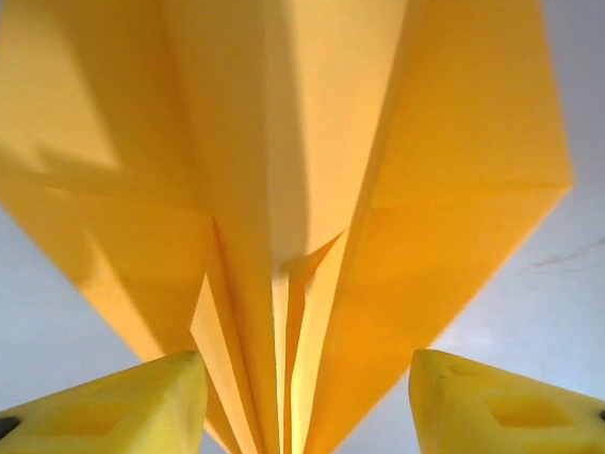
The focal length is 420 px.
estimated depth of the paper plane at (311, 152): 0.102 metres
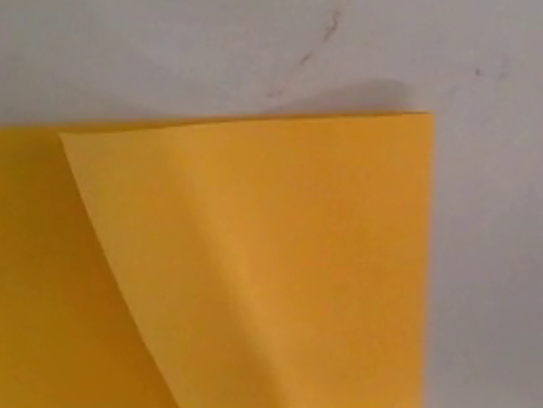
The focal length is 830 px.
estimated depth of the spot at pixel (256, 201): 0.161 metres
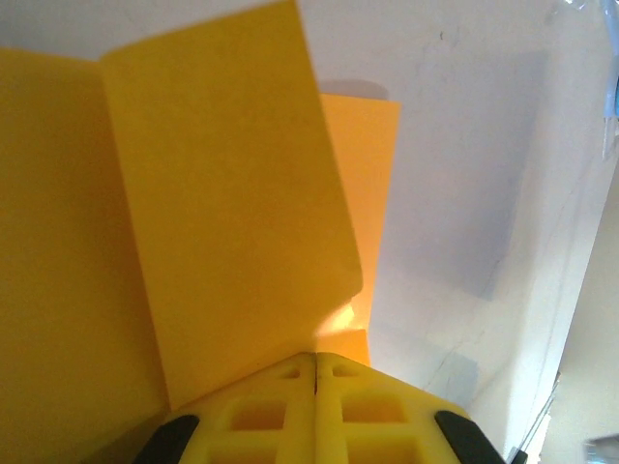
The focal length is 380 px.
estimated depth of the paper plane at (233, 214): 0.064 metres
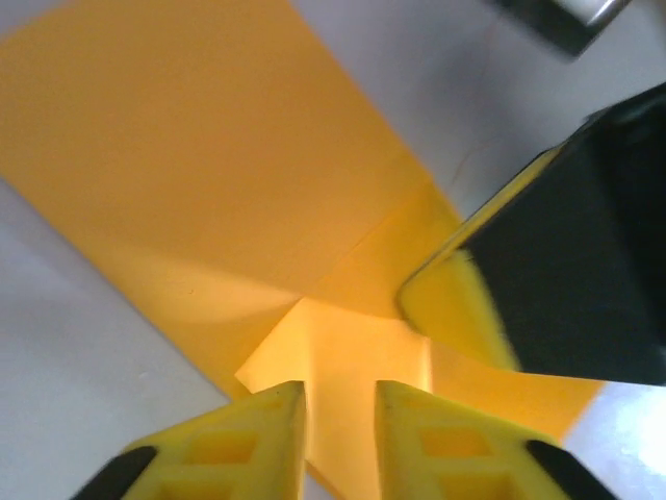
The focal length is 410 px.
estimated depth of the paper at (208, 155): 0.122 metres
